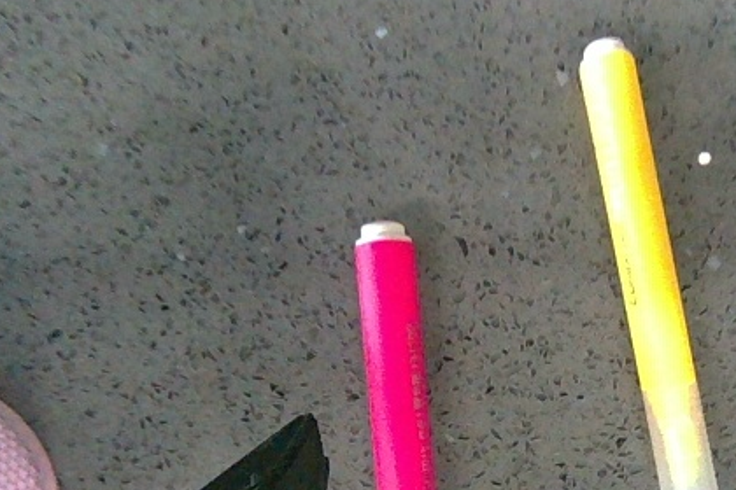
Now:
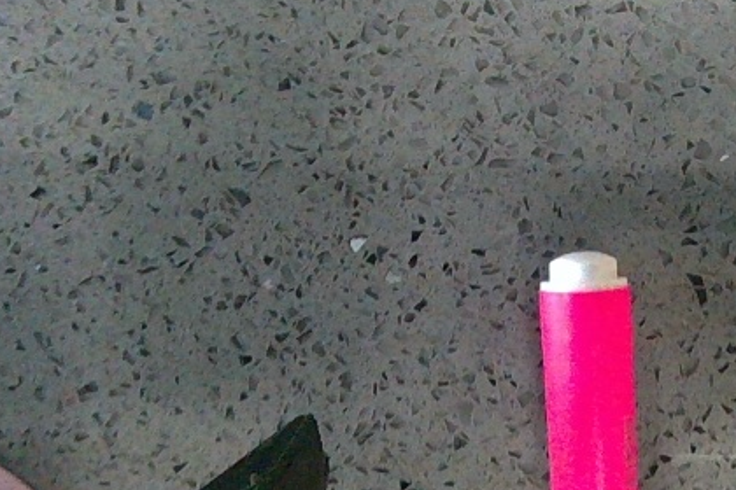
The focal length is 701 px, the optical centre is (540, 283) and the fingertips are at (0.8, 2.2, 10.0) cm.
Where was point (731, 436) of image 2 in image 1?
[489, 341]
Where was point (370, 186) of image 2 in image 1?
[249, 191]
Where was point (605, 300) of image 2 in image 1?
[396, 248]
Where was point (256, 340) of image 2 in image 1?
[172, 295]
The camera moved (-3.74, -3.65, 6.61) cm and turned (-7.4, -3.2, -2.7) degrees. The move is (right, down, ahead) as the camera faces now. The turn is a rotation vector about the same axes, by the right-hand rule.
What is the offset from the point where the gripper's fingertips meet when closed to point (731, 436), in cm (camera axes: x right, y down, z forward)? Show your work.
Same point in image 1: (489, 341)
Lens distortion: small
With the camera's turn undone = (489, 341) rotated by (7.4, 3.2, 2.7) degrees = (528, 249)
Shift in x = 528 - 731 = -203 px
Pixels from centre = 528 - 540 = -12 px
Depth = (focal length × move right - pixels from centre × move ahead) / shift = (701 × (-3.74) - (-12) × 6.61) / (-203) = (-2621.74 - (-79.32)) / (-203) = -2542.42 / (-203) = 12.5 cm
Right of the camera = (x - centre x) × depth / focal length = (731 - 540) × 12.5 / 701 = 3.4 cm
Down from the camera = (y - centre y) × depth / focal length = (436 - 283) × 12.5 / 701 = 2.7 cm
Offset = (right, down, depth) - fingertips = (3.4, 2.7, 12.5) - (0.8, 2.2, 10.0) = (2.6, 0.5, 2.5) cm
Between the fingers? no
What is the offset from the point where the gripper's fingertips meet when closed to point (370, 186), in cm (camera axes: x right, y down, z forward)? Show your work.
Same point in image 1: (249, 191)
Lens distortion: small
With the camera's turn undone = (249, 191) rotated by (7.4, 3.2, 2.7) degrees = (294, 87)
Shift in y = 87 - 186 = -99 px
Pixels from centre = 87 - 283 = -196 px
Depth = (focal length × move down - pixels from centre × move ahead) / shift = (701 × (-3.65) - (-196) × 6.61) / (-99) = (-2558.65 - (-1295.56)) / (-99) = -1263.09 / (-99) = 12.8 cm
Right of the camera = (x - centre x) × depth / focal length = (370 - 540) × 12.8 / 701 = -3.1 cm
Down from the camera = (y - centre y) × depth / focal length = (186 - 283) × 12.8 / 701 = -1.8 cm
Offset = (right, down, depth) - fingertips = (-3.1, -1.8, 12.8) - (0.8, 2.2, 10.0) = (-3.9, -4.0, 2.8) cm
Between the fingers? no
